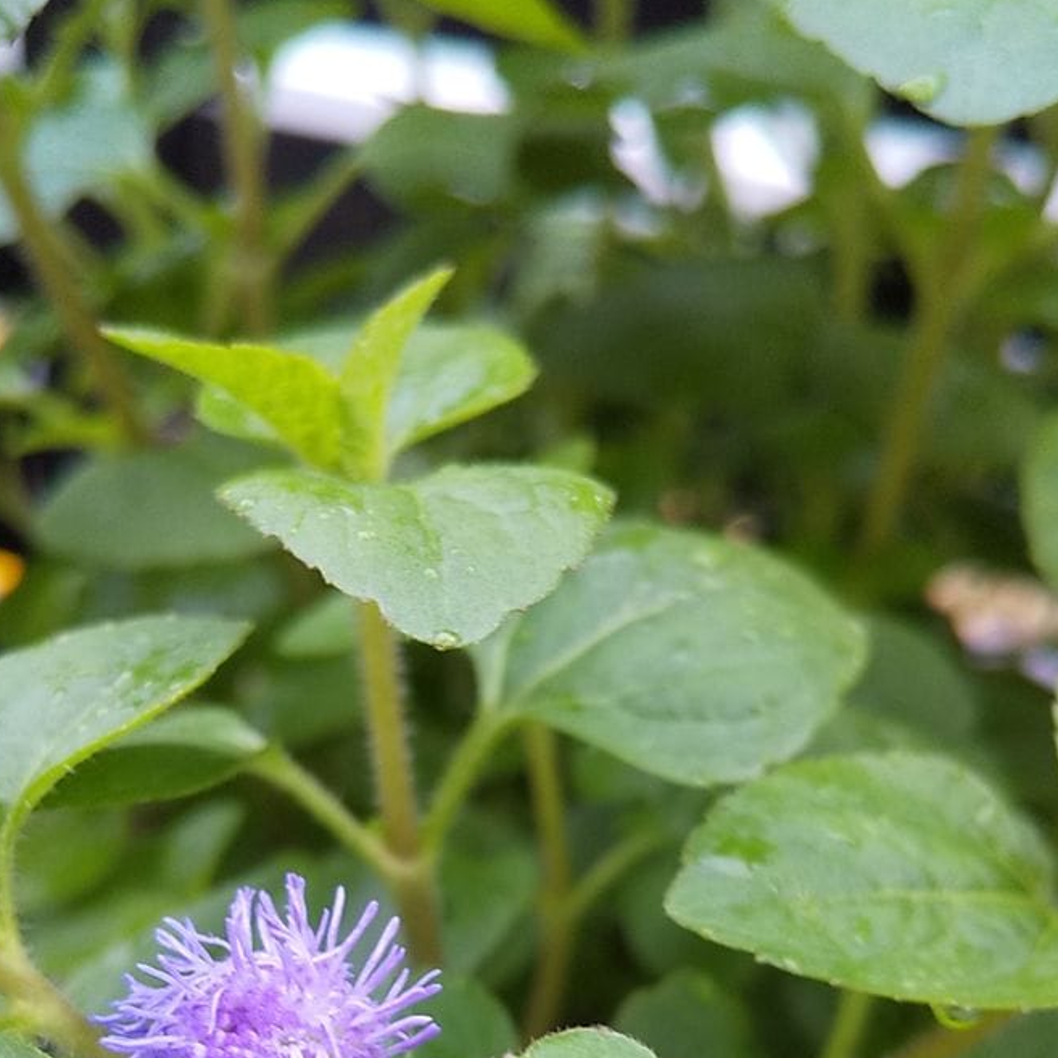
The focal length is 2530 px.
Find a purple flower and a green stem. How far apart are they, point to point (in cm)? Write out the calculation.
Purple flower: at (260, 1050), depth ≈ 18.6 cm
Green stem: at (926, 347), depth ≈ 29.7 cm
Difference across the image ≈ 10.1 cm
Depth difference = 29.7 - 18.6 = 11.1 cm
Straight-line distance = √(difference across the image² + depth difference²) = √(10.1² + 11.1²) = 15.0 cm
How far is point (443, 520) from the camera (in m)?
0.20
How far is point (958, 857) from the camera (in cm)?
21.5
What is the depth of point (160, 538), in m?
0.29
